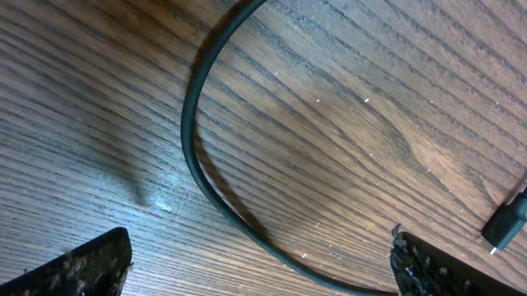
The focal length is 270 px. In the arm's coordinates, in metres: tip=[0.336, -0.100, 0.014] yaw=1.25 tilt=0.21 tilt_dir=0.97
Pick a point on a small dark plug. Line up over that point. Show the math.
Small dark plug: pixel (506, 223)
Where the gripper would land: (251, 199)
Error right in the picture ~ 0.142 m
Error up in the picture ~ -0.032 m
Picture right, in the arm's axes = (cos(yaw), sin(yaw)) = (cos(1.25), sin(1.25)) = (0.315, 0.949)
Picture up, in the arm's axes = (-sin(yaw), cos(yaw)) = (-0.949, 0.315)
Move = error right * picture right + error up * picture up = 0.142 * (0.315, 0.949) + (-0.032) * (-0.949, 0.315) = (0.075, 0.125) m
Goal = tip + move = (0.336, -0.100) + (0.075, 0.125) = (0.411, 0.025) m
Distance to move = sqrt(0.075**2 + 0.125**2) = 0.146 m
Lined up already (within 0.02 m)? 0.146 >= 0.02, so no
